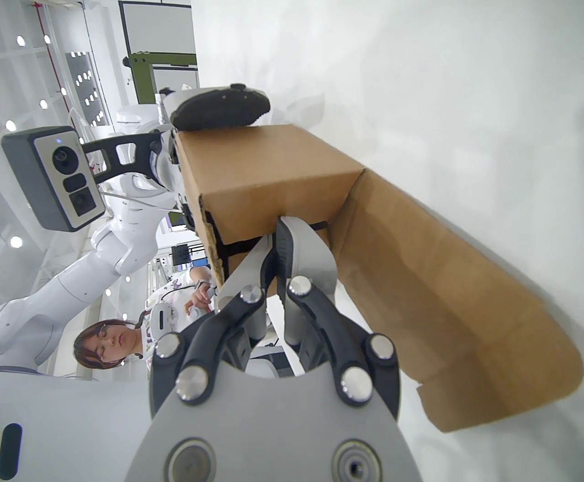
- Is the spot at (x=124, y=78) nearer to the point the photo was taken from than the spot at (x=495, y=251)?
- nope
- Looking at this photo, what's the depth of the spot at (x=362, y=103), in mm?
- Along the camera's viewing axis, the spot at (x=362, y=103) is 94 millimeters out.
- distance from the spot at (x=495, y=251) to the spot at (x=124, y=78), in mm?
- Going straight from the spot at (x=495, y=251) to the spot at (x=124, y=78) covers 5988 millimeters.
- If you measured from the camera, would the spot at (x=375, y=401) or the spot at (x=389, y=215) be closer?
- Between the spot at (x=375, y=401) and the spot at (x=389, y=215), the one closer to the camera is the spot at (x=375, y=401).
